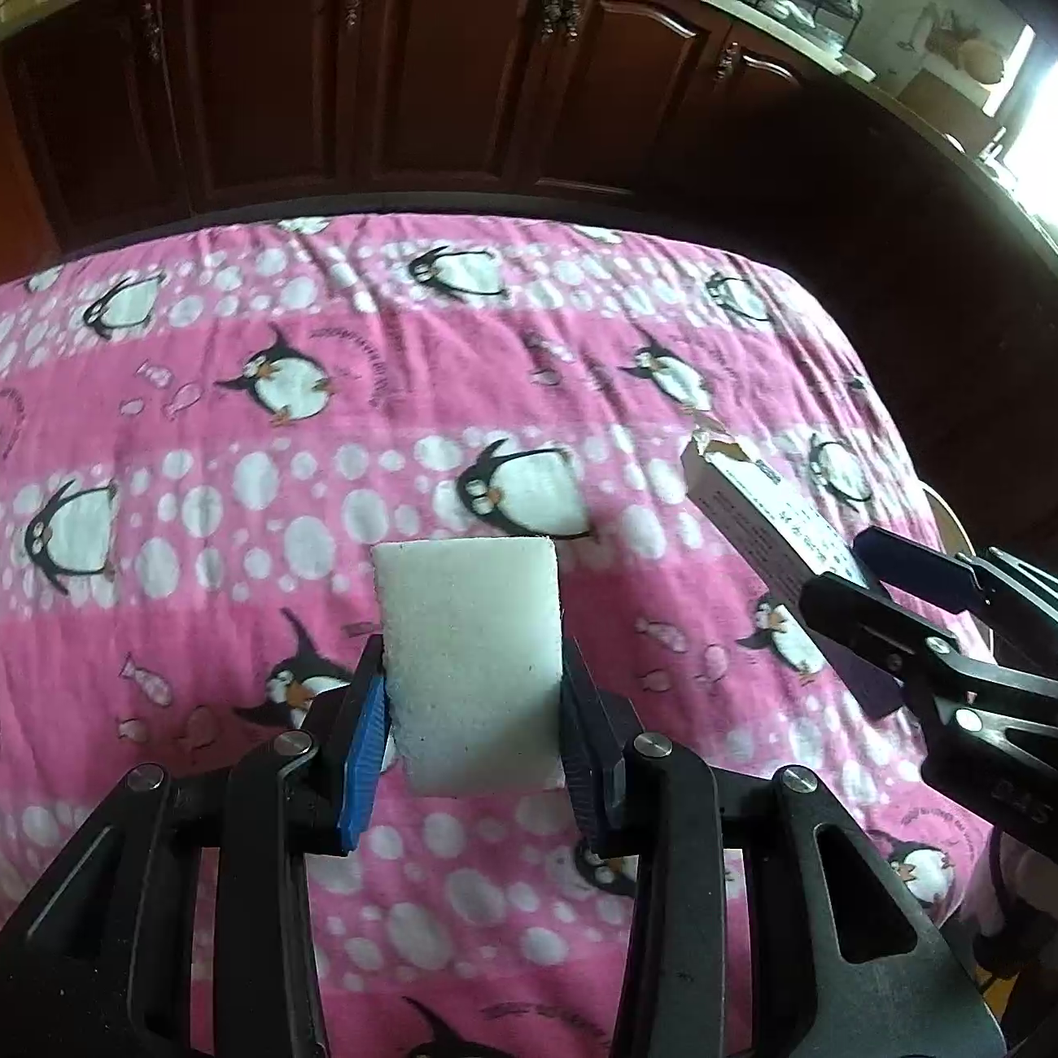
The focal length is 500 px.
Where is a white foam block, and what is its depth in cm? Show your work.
Position in the image: (470, 611)
Edges: (386, 672), (561, 658)
Size in pixels = √((561 - 386)² + (672 - 658)²) = 176 px
Actual size ≈ 3.8 cm
Depth = focal length · actual size / size in pixels = 500 · 3.8 / 176 = 10.8 cm
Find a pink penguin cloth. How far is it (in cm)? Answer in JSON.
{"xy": [113, 494], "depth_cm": 17.0}
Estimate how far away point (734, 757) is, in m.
0.163
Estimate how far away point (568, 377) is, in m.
0.224
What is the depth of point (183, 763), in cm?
13.7
